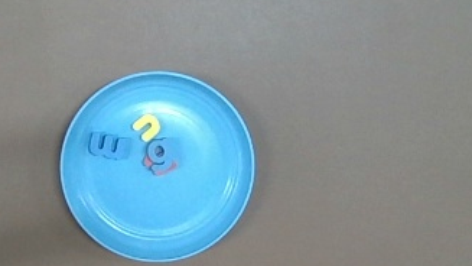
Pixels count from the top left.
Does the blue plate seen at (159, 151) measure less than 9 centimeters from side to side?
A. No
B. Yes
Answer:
A
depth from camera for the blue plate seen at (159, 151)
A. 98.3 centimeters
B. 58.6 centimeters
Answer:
B
